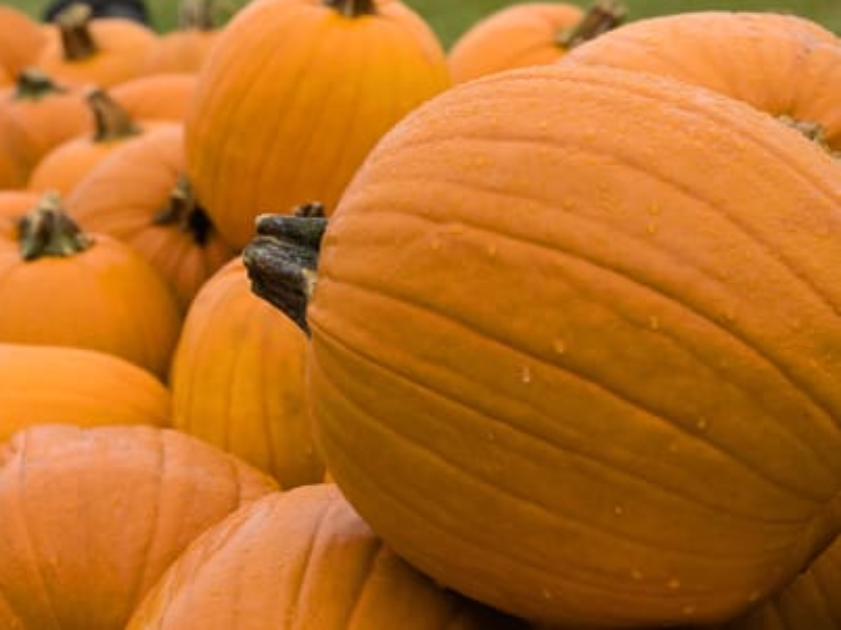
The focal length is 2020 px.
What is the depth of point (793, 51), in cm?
127.8
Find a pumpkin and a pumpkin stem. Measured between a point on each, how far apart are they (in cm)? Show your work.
Pumpkin: pixel (304, 95), depth ≈ 165.8 cm
Pumpkin stem: pixel (287, 260), depth ≈ 112.2 cm
Gap in the image plane ≈ 13.7 cm
Depth gap = 165.8 - 112.2 = 53.6 cm
Straight-line distance = √(gap in the image plane² + depth gap²) = √(13.7² + 53.6²) = 55.3 cm
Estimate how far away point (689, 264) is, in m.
0.977
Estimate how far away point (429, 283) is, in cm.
102.1
